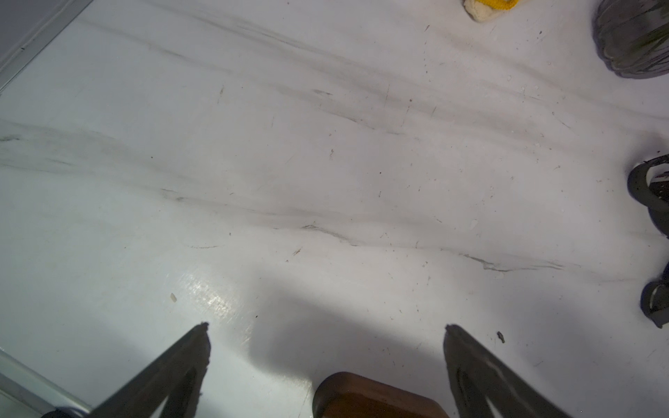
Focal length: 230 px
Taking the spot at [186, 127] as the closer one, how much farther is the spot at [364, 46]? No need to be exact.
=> 1 inch.
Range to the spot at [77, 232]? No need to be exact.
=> 7 inches.
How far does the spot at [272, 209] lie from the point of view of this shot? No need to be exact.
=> 7 inches.
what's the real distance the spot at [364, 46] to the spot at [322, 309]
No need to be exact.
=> 8 inches.
